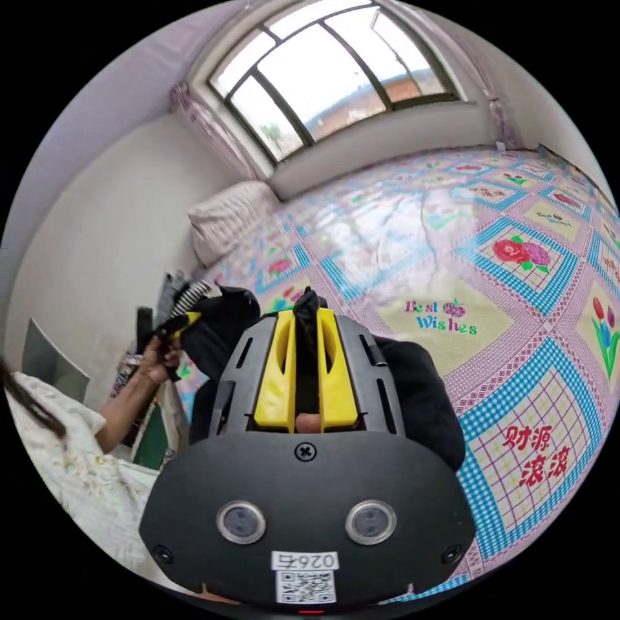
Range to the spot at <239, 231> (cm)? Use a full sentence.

From the lens, the spot at <239, 231> is about 166.9 cm away.

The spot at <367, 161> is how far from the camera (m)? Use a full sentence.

The depth of the spot at <367, 161> is 1.241 m.

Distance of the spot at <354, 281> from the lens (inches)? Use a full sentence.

Relative to the camera, the spot at <354, 281> sits at a depth of 16.5 in.

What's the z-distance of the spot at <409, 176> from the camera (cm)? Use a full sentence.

In camera coordinates, the spot at <409, 176> has a depth of 68.8 cm.

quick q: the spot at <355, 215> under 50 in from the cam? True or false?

true

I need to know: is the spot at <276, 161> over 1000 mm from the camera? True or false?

true

